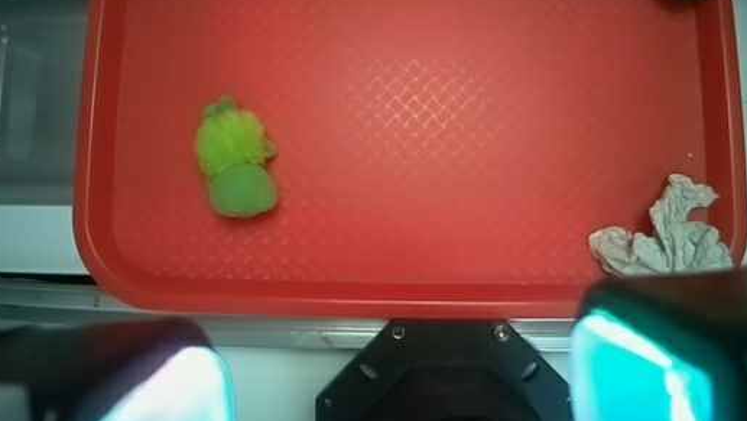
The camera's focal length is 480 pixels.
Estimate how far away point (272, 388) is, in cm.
28.8
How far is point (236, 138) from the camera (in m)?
0.274
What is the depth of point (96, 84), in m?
0.288
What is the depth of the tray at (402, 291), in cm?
30.4
